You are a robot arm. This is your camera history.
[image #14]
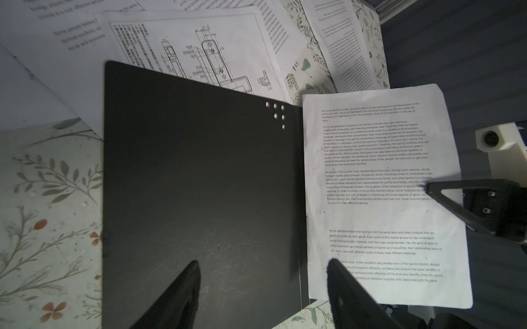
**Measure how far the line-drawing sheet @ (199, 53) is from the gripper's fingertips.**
240 millimetres

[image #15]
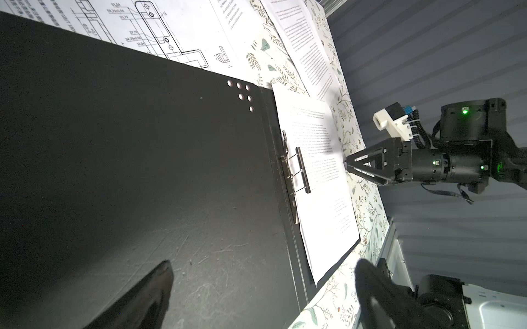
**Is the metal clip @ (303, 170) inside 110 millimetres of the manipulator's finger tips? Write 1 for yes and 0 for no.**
0

